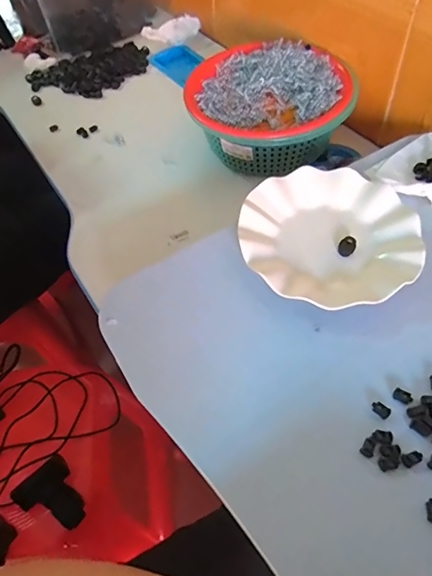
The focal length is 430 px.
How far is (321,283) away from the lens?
43.5 cm

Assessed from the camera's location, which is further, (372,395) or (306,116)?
(306,116)

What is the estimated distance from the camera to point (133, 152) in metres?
0.711

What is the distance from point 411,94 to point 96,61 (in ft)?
2.018

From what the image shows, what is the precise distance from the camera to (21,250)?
0.680m

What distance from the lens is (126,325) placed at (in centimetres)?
42.0

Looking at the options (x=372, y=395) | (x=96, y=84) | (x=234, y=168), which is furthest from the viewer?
(x=96, y=84)

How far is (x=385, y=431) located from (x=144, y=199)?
18.02 inches

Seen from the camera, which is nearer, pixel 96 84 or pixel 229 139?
pixel 229 139

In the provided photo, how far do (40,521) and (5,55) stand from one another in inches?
36.50

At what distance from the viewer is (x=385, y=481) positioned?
33.5 centimetres

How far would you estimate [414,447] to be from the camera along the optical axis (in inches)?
13.58

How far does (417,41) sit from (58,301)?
105.4 centimetres

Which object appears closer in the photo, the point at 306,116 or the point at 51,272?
the point at 306,116

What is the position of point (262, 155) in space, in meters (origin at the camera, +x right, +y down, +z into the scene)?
(0.063, -0.182, 0.596)

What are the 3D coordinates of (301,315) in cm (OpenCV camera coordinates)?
(8.1, 2.7, 41.5)

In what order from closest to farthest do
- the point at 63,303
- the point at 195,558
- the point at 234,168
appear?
the point at 195,558 → the point at 234,168 → the point at 63,303

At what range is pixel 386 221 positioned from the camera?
46.9 centimetres

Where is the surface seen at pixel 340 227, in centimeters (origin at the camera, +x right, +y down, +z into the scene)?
(13.7, -6.6, 47.6)

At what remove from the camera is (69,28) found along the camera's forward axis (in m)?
0.937

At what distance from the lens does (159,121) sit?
2.452ft

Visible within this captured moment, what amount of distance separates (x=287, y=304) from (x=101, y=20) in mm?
805

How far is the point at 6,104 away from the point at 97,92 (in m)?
0.180
